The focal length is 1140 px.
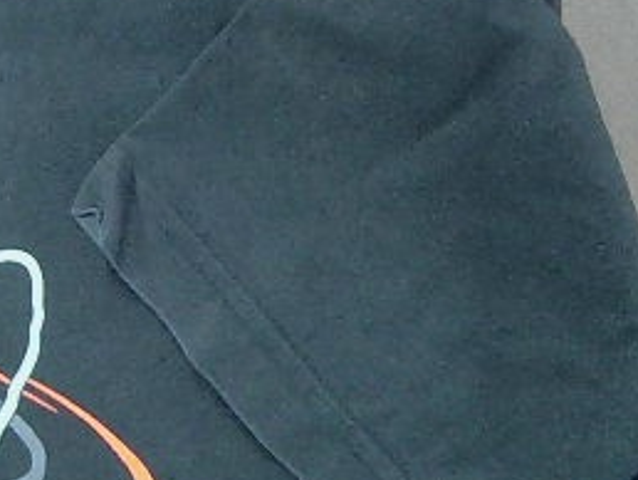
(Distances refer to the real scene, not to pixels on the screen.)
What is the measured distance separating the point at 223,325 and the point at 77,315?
0.049m

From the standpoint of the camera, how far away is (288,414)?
0.999 feet

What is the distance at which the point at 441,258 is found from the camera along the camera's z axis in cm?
29.2

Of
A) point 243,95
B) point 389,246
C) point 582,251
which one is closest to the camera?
point 582,251

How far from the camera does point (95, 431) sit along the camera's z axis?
0.328m

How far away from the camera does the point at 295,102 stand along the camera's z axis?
31.3 cm

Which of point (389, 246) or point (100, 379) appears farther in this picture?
point (100, 379)

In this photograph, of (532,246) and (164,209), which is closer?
(532,246)

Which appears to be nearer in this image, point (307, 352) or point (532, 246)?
point (532, 246)

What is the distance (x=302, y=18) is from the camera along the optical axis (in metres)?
0.312

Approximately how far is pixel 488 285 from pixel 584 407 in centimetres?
3.7

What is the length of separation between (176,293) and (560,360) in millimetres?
107

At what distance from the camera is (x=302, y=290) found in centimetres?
30.7

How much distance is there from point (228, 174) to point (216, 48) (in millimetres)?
37

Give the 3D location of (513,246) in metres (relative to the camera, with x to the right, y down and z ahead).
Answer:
(0.046, 0.001, 0.284)

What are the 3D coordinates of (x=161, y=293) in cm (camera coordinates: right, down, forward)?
(-4.5, 1.5, 32.3)

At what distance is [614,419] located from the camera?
0.267 m

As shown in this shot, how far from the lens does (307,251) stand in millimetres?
308

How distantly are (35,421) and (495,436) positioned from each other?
0.138 m

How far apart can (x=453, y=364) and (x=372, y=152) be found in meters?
0.059

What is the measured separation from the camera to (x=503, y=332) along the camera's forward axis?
0.927ft

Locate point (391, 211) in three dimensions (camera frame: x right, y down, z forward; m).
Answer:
(0.018, -0.007, 0.299)

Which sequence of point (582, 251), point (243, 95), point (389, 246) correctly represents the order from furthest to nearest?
1. point (243, 95)
2. point (389, 246)
3. point (582, 251)
